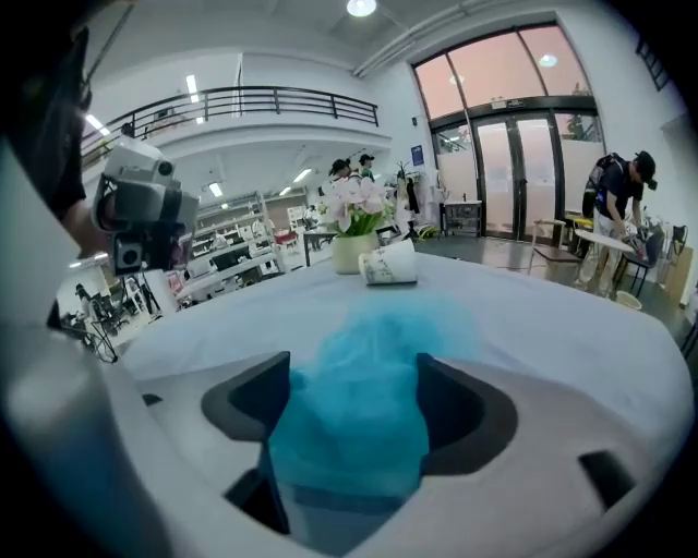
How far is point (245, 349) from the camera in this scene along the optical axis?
0.562 feet

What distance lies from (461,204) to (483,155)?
1.122 metres

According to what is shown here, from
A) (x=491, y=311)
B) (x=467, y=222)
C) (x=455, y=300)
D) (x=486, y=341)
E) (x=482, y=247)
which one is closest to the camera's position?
(x=486, y=341)

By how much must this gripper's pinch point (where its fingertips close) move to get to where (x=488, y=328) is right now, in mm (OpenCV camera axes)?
(150, 4, 29)

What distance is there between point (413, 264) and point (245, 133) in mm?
3321

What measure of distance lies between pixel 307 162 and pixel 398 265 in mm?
5363

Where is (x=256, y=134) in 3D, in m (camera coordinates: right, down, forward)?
(-1.529, -2.285, 2.009)

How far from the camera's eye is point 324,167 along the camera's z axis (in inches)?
183.09

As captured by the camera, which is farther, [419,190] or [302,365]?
[419,190]

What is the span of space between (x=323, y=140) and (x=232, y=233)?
5.674 m

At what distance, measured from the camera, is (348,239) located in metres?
0.314

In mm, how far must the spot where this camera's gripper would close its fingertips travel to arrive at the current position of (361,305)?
118

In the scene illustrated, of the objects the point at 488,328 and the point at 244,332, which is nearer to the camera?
the point at 488,328

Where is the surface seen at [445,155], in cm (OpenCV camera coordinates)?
(212.0, -261.6, 287.7)

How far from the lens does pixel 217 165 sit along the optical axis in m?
2.475

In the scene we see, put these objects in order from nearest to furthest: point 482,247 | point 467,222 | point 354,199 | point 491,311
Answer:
1. point 491,311
2. point 354,199
3. point 482,247
4. point 467,222

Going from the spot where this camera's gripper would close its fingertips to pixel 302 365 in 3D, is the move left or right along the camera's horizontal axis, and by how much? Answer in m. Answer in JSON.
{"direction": "left", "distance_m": 0.037}

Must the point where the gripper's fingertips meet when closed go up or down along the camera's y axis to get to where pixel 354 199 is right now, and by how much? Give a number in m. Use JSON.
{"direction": "up", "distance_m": 0.175}

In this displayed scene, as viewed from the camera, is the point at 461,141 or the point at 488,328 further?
the point at 461,141

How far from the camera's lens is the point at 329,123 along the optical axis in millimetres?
2548

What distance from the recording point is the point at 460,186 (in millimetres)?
2913

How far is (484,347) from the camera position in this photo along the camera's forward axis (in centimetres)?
11.8

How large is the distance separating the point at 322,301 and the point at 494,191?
3955 mm

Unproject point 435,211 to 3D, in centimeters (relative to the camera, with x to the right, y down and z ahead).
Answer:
(195.8, -139.8, 337.7)

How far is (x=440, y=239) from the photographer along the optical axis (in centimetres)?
325.6

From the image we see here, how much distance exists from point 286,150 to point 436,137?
340.2cm

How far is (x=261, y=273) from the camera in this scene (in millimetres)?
2962
